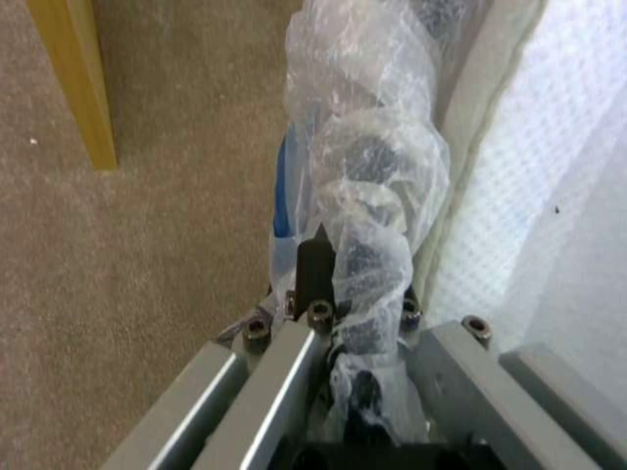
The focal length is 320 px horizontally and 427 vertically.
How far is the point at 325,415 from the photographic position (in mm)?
90

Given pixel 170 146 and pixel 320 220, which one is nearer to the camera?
pixel 320 220

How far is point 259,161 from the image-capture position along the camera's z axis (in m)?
0.461

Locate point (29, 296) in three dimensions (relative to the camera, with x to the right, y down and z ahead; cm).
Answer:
(-29.7, 4.7, 33.0)

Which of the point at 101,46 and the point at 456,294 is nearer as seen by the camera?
the point at 456,294

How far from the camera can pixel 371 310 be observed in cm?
9.4

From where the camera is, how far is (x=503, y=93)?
9.4 cm

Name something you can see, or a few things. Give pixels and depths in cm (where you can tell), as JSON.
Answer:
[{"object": "white slipper", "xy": [522, 196], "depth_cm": 11.2}, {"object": "wooden table leg", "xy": [75, 79], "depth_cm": 26.7}, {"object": "beige-tan floor", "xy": [149, 262], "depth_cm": 37.9}, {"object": "trash bin", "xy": [283, 196]}]

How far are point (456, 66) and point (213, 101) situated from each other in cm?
41.3

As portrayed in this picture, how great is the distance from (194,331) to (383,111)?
34.3 cm

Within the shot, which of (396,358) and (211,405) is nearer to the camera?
(211,405)

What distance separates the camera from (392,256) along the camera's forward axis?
0.096 m

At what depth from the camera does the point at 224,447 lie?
61 mm

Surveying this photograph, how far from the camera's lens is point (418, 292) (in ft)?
0.394

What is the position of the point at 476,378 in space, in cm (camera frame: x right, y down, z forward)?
(3.7, 2.4, 7.2)

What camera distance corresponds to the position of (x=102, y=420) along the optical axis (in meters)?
0.327

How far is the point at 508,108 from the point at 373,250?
0.052 m

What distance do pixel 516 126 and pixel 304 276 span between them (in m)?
0.076
